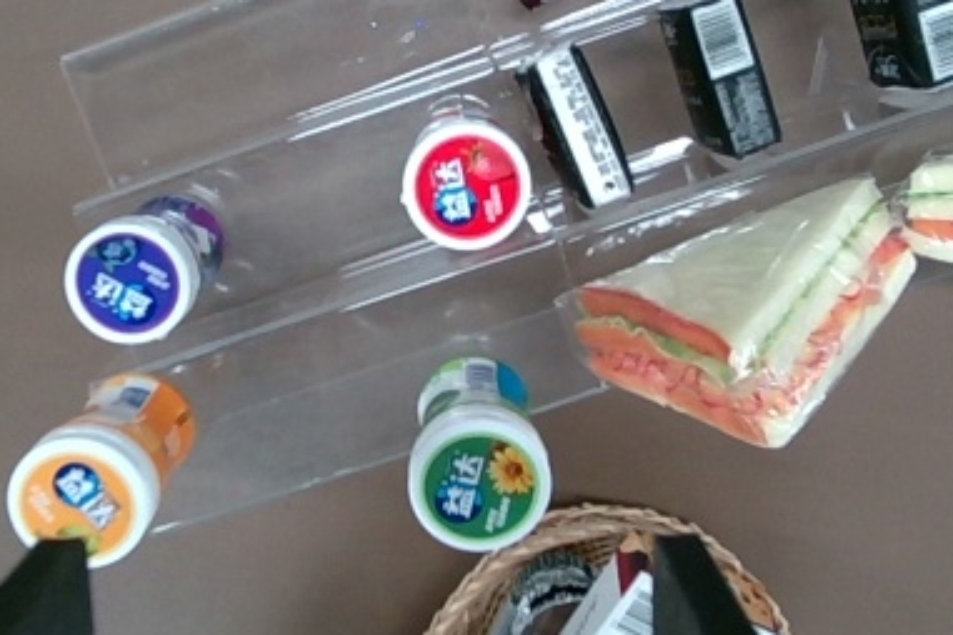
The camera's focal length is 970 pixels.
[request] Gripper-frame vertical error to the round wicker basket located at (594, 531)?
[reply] 184 millimetres down
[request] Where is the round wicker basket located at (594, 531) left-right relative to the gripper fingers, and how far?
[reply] 97 millimetres right
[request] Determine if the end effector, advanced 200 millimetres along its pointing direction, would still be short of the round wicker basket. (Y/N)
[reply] Y
